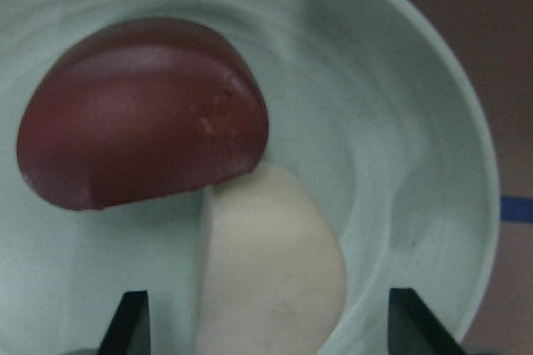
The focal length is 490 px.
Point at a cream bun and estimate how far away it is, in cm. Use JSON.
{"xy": [272, 280], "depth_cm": 13.1}
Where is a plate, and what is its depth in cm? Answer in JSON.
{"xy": [396, 89], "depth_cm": 14.4}
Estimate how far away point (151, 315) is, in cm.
17.7
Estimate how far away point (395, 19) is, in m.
0.126
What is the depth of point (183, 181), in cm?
12.1
